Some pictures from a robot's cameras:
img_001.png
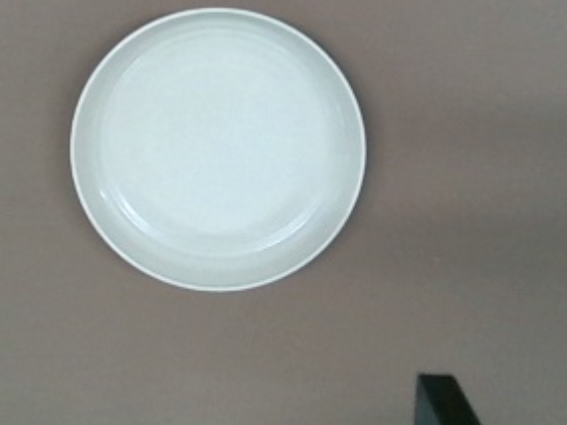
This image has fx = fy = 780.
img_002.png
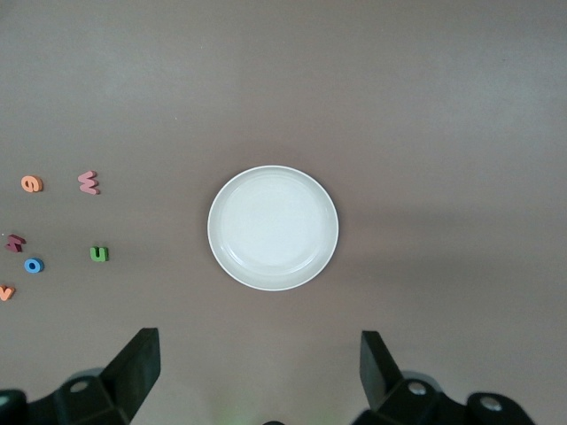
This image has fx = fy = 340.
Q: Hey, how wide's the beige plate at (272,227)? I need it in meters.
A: 0.199 meters
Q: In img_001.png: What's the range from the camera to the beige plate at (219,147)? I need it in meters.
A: 0.540 meters
